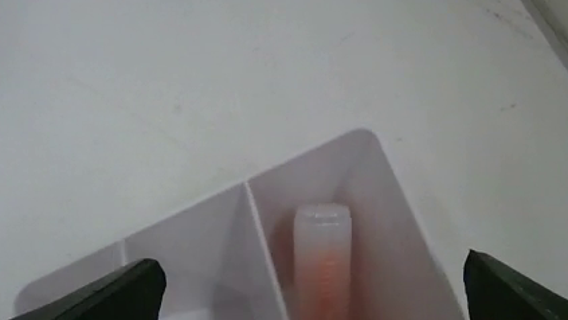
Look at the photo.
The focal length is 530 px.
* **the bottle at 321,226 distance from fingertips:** 6.0 centimeters
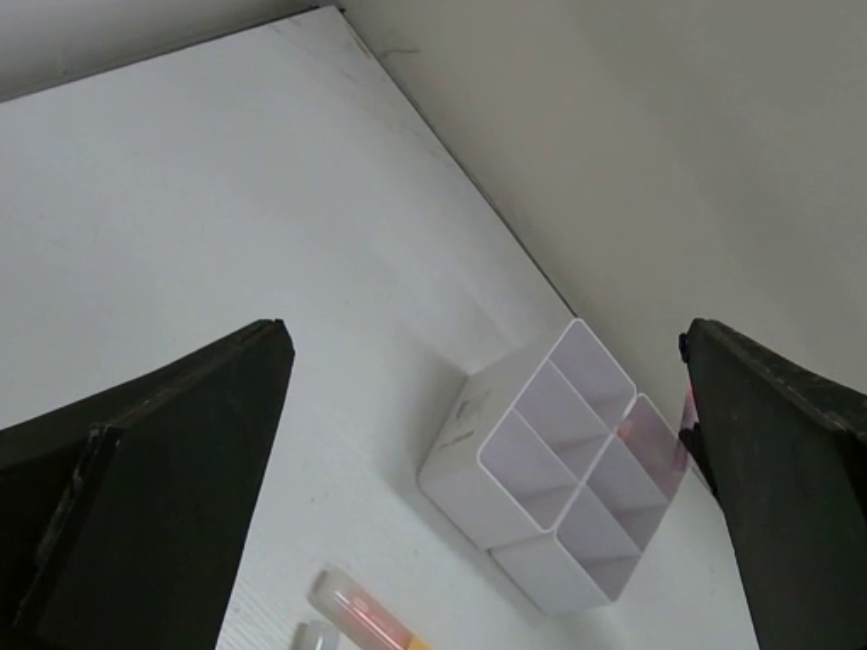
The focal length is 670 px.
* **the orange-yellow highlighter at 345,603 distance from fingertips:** 36.7 centimeters
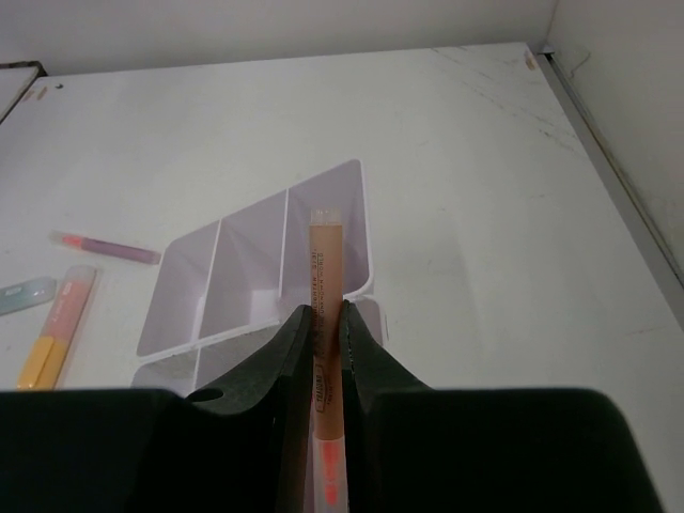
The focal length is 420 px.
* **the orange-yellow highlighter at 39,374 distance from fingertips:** 28.1 centimeters
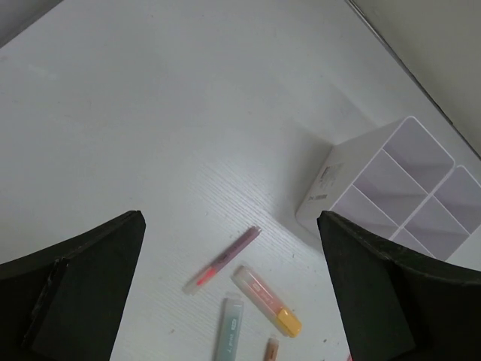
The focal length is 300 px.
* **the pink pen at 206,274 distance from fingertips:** 23.0 centimeters
